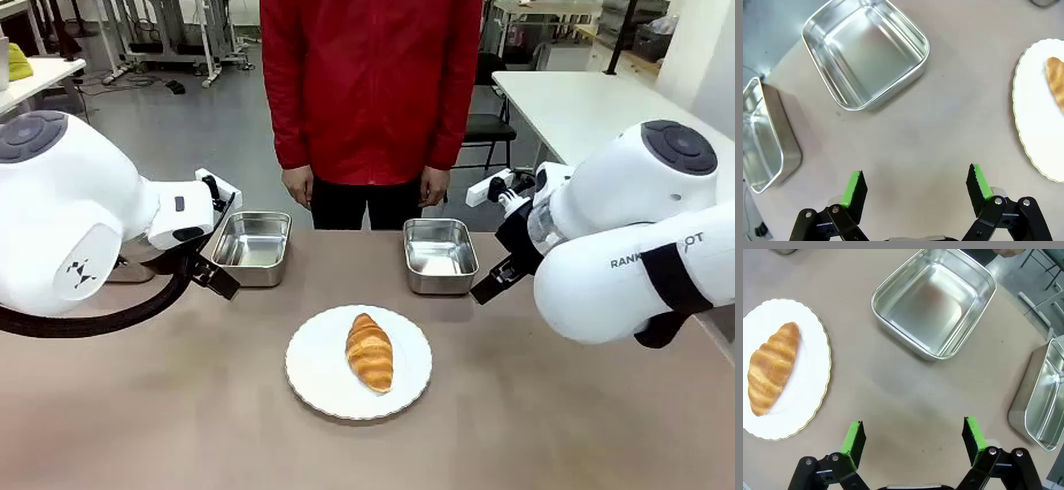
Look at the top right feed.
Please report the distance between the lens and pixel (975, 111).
Measured from the camera, pixel (975, 111) is 226 millimetres away.
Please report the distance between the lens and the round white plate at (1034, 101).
Measured from the camera, the round white plate at (1034, 101) is 203 millimetres away.
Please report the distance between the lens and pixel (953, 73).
Measured from the camera, pixel (953, 73) is 235 millimetres away.
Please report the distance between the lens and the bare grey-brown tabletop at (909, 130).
Measured from the camera, the bare grey-brown tabletop at (909, 130) is 239 millimetres away.
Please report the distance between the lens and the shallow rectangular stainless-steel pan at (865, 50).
Measured from the camera, the shallow rectangular stainless-steel pan at (865, 50) is 259 millimetres away.
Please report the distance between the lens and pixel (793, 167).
Measured from the camera, pixel (793, 167) is 248 millimetres away.
